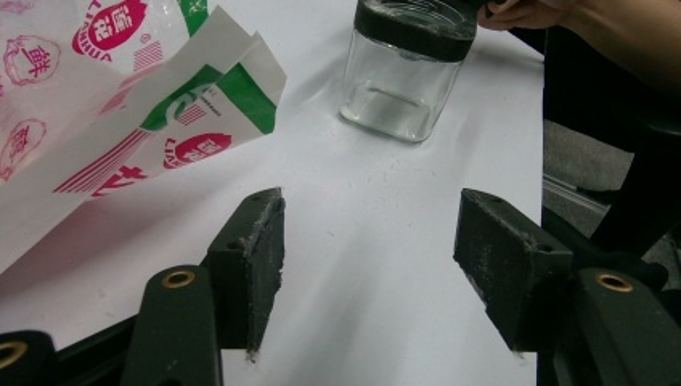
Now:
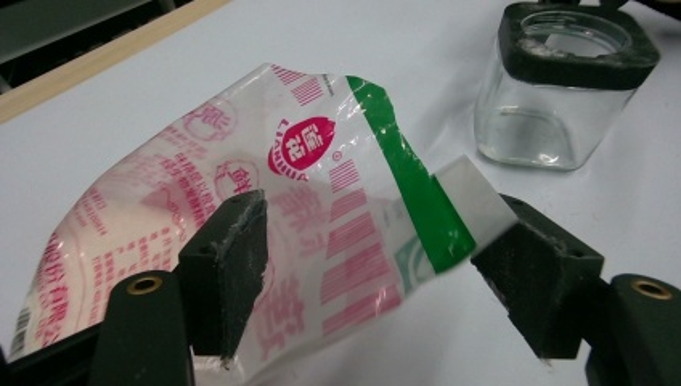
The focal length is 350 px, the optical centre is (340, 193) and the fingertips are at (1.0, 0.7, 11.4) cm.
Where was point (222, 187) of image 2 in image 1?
[14, 66]
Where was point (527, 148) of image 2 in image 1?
[386, 120]
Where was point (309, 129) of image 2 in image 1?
[119, 10]
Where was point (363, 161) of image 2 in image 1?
[169, 42]
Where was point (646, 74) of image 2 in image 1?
[466, 50]
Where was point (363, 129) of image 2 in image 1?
[175, 12]
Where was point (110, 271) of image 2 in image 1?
out of view
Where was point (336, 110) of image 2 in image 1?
out of view
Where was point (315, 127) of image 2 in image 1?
[126, 9]
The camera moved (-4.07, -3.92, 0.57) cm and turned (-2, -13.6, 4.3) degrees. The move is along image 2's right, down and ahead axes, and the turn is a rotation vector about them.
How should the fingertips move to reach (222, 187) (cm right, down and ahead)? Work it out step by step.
Match in image 1: (14, 66)
Lens distortion: small
Corrected for the turn = (14, 66) rotated by (2, 13.6, -4.3) degrees = (133, 92)
Parallax in y = 92 - 187 = -95 px
Pixels from centre = 92 - 193 = -101 px
Depth = (focal length * move down - pixels from centre * move ahead) / parallax = (350 * (-3.92) - (-101) * 0.57) / (-95) = (-1372 - (-57.57)) / (-95) = -1314.43 / (-95) = 13.8 cm
Right of the camera = (x - centre x) * depth / focal length = (222 - 340) * 13.8 / 350 = -4.7 cm
Down from the camera = (y - centre y) * depth / focal length = (187 - 193) * 13.8 / 350 = -0.2 cm
From the fingertips = (right, down, depth) - fingertips = (-4.7, -0.2, 13.8) - (1.0, 0.7, 11.4) = (-5.7, -0.9, 2.4) cm
Between the fingers? no
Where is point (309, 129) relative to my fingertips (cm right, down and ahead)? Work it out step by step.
Match in image 1: (119, 10)
Lens distortion: small
Corrected for the turn = (119, 10) rotated by (2, 13.6, -4.3) degrees = (207, 29)
Parallax in x = 207 - 309 = -102 px
Pixels from centre = 207 - 340 = -133 px
Depth = (focal length * move right - pixels from centre * move ahead) / parallax = (350 * (-4.07) - (-133) * 0.57) / (-102) = (-1424.5 - (-75.81)) / (-102) = -1348.69 / (-102) = 13.2 cm
Right of the camera = (x - centre x) * depth / focal length = (309 - 340) * 13.2 / 350 = -1.2 cm
Down from the camera = (y - centre y) * depth / focal length = (129 - 193) * 13.2 / 350 = -2.4 cm
From the fingertips = (right, down, depth) - fingertips = (-1.2, -2.4, 13.2) - (1.0, 0.7, 11.4) = (-2.2, -3.1, 1.8) cm
Between the fingers? no
